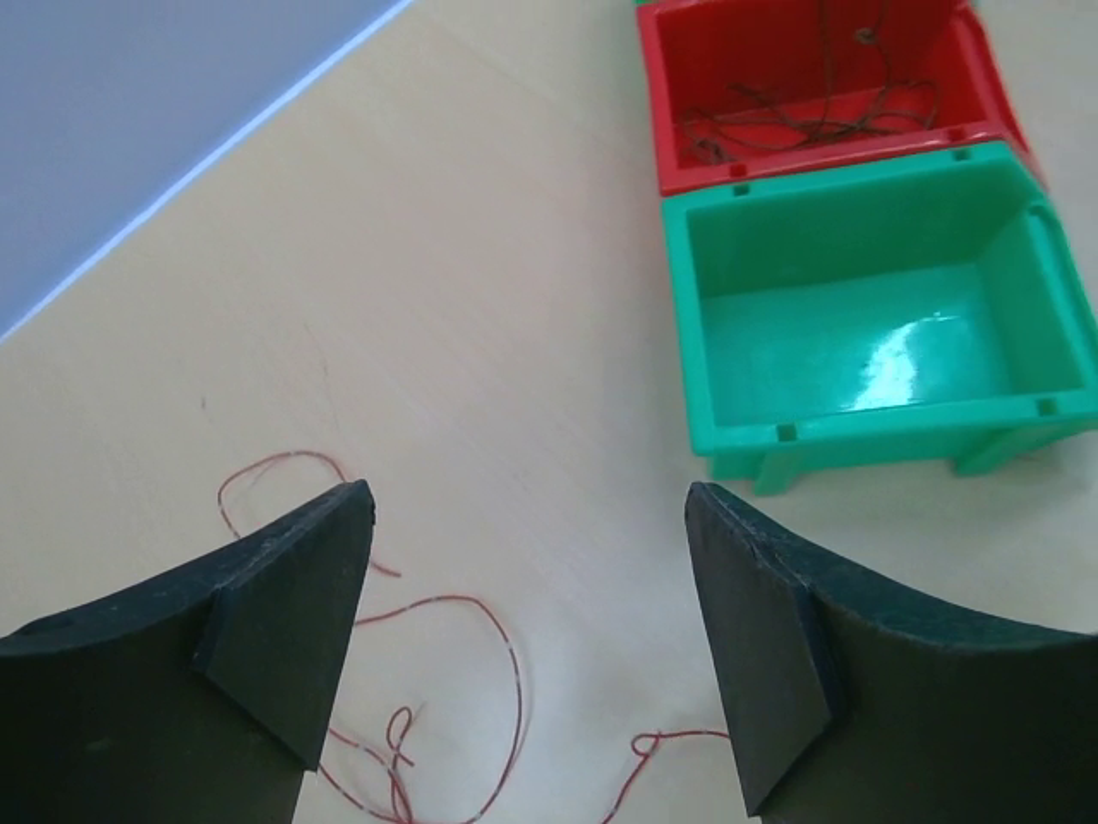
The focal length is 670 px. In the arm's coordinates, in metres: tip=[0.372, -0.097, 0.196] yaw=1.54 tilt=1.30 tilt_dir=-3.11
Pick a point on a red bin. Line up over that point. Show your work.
Red bin: pixel (764, 86)
Going straight down, the gripper lands at: (630, 607)
Gap right in the picture ≈ 0.095 m
Gap up in the picture ≈ 0.278 m
Picture right, in the arm's axes = (cos(yaw), sin(yaw)) = (cos(1.54), sin(1.54)) = (0.031, 1.000)
Picture up, in the arm's axes = (-sin(yaw), cos(yaw)) = (-1.000, 0.031)
Move = gap right × picture right + gap up × picture up = 0.095 × (0.031, 1.000) + 0.278 × (-1.000, 0.031) = (-0.275, 0.104) m
New position = tip + move = (0.372, -0.097) + (-0.275, 0.104) = (0.097, 0.007) m
Distance to move = √((-0.275)² + 0.104²) = 0.294 m
Lined up before the move (within 0.02 m)? 0.294 ≥ 0.02, so no
